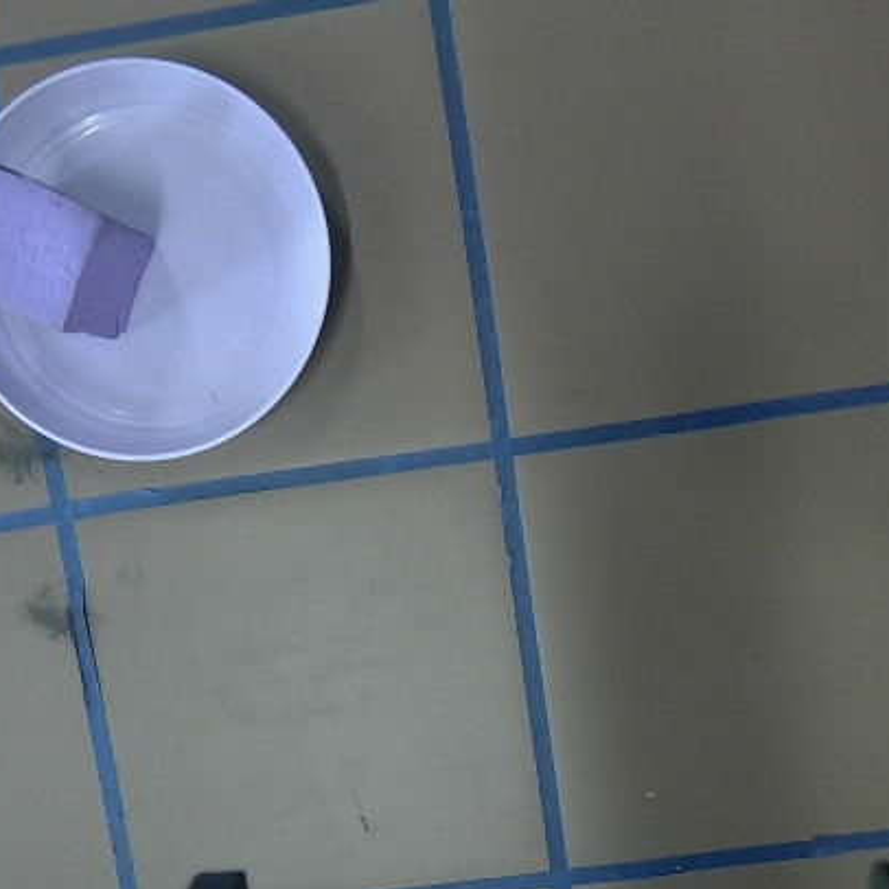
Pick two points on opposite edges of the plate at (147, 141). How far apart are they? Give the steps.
Actual span ≈ 19.8 cm
Edge pixels: (135, 60), (135, 458)
Span in the image = 458 − 60 = 398 px
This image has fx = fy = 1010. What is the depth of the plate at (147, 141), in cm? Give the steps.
Distance from the camera = focal length × actual span ÷ span in the image = 1010 × 19.8 ÷ 398 = 50.2 cm
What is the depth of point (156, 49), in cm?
52.2
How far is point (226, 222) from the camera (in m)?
0.526
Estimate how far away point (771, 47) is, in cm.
50.8
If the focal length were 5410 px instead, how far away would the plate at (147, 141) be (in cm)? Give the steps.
Distance from the camera = focal length × actual span ÷ span in the image = 5410 × 19.8 ÷ 398 = 269.1 cm
